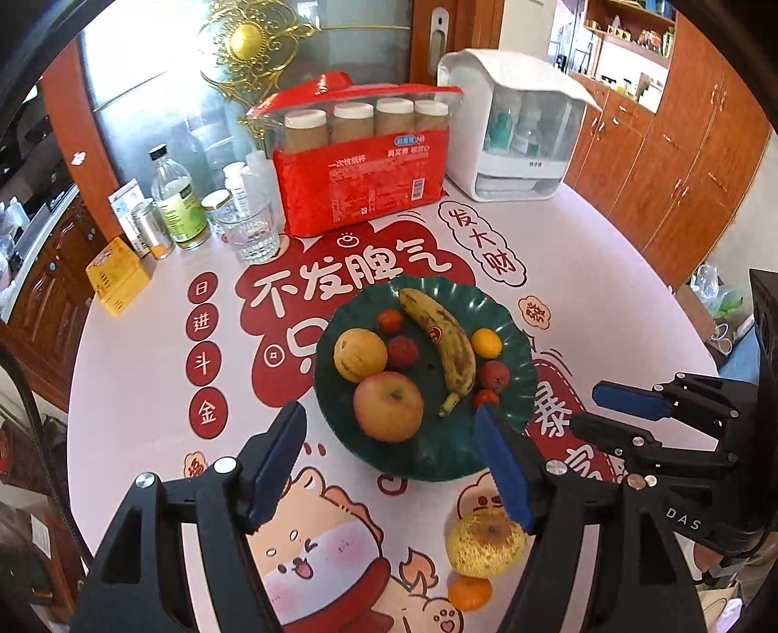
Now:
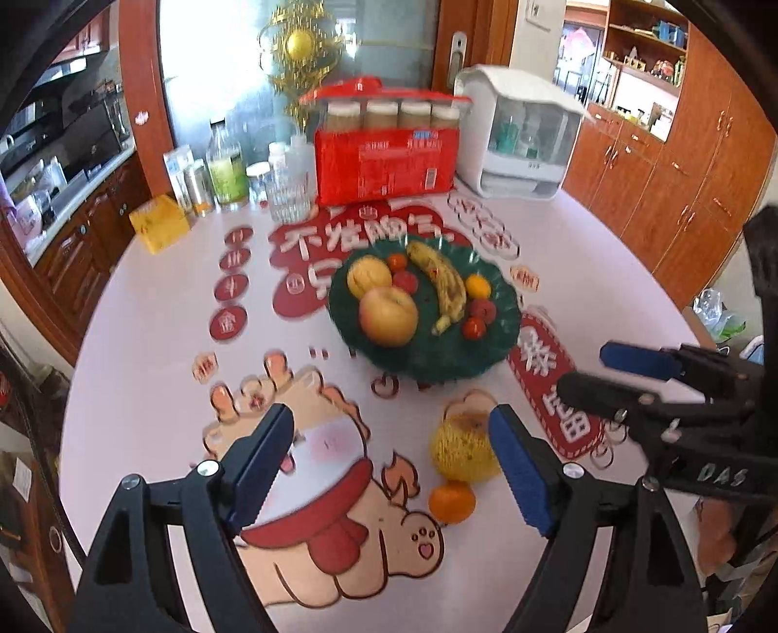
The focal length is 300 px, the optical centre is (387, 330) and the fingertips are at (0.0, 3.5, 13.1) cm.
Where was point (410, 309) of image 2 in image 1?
[413, 405]
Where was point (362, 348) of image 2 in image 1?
[363, 453]
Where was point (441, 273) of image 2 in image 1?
[445, 336]
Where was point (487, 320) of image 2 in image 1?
[500, 389]
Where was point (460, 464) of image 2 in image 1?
[478, 572]
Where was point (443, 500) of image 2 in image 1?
[462, 593]
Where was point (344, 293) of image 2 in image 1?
[332, 373]
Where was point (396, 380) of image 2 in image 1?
[404, 479]
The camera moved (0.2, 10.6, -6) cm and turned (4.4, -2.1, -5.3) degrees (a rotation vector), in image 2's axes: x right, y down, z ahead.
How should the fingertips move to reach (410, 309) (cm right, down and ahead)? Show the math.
Match in image 1: (413, 405)
Lens distortion: small
With the camera's turn undone = (413, 405) rotated by (-4.4, 2.1, 5.3) degrees = (417, 433)
Shift in y = 433 - 309 = 124 px
Pixels from centre = 433 - 330 = 103 px
Depth = (focal length * move down - pixels from centre * move ahead) / shift = (300 * 10.6 - 103 * (-6)) / 124 = (3180 - (-618)) / 124 = 3798 / 124 = 30.6 cm
Right of the camera = (x - centre x) * depth / focal length = (410 - 387) * 30.6 / 300 = 2.3 cm
Down from the camera = (y - centre y) * depth / focal length = (309 - 330) * 30.6 / 300 = -2.1 cm
From the fingertips = (right, down, depth) - fingertips = (2.3, -2.1, 30.6) - (0.0, 3.5, 13.1) = (2.3, -5.6, 17.5) cm
Between the fingers? no
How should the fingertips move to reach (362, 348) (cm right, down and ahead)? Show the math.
Match in image 1: (363, 453)
Lens distortion: small
With the camera's turn undone = (363, 453) rotated by (-4.4, 2.1, 5.3) degrees = (361, 478)
Shift in y = 478 - 348 = 130 px
Pixels from centre = 478 - 330 = 148 px
Depth = (focal length * move down - pixels from centre * move ahead) / shift = (300 * 10.6 - 148 * (-6)) / 130 = (3180 - (-888)) / 130 = 4068 / 130 = 31.3 cm
Right of the camera = (x - centre x) * depth / focal length = (362 - 387) * 31.3 / 300 = -2.6 cm
Down from the camera = (y - centre y) * depth / focal length = (348 - 330) * 31.3 / 300 = 1.9 cm
From the fingertips = (right, down, depth) - fingertips = (-2.6, 1.9, 31.3) - (0.0, 3.5, 13.1) = (-2.6, -1.6, 18.2) cm
Between the fingers? no
